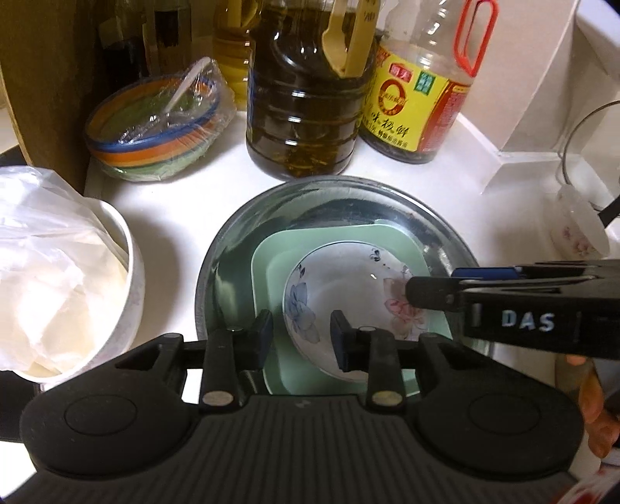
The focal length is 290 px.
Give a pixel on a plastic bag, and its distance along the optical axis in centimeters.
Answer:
[71,275], 10.9 centimeters

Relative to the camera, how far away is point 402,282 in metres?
0.19

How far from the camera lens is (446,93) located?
232 mm

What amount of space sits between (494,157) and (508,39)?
15.2cm

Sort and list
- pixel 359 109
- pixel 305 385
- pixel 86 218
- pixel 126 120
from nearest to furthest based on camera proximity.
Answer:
pixel 86 218 → pixel 305 385 → pixel 359 109 → pixel 126 120

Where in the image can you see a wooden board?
(42, 78)

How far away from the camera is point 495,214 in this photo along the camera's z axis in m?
0.30

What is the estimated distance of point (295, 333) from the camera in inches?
6.55

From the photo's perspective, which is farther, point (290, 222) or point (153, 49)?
point (153, 49)

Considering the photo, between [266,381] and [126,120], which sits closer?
[266,381]

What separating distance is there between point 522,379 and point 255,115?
251mm

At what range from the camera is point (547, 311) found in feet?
0.23

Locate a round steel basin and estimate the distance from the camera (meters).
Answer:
(232,255), 0.193 meters

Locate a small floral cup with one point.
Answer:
[577, 232]

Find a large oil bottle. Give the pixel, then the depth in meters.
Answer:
(305, 116), 0.215 meters

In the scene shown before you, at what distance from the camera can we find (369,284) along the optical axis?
0.625 ft

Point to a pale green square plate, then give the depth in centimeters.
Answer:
[279,264], 21.8 centimeters

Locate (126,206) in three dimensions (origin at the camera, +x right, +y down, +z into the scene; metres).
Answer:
(-0.166, -0.037, 0.234)

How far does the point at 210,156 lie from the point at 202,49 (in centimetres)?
18.9

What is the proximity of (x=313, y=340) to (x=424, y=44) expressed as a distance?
280mm

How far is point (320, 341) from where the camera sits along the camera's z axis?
167mm

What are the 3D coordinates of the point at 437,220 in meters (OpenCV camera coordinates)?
(0.113, -0.022, 0.223)

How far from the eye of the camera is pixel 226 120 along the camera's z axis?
25.7 centimetres
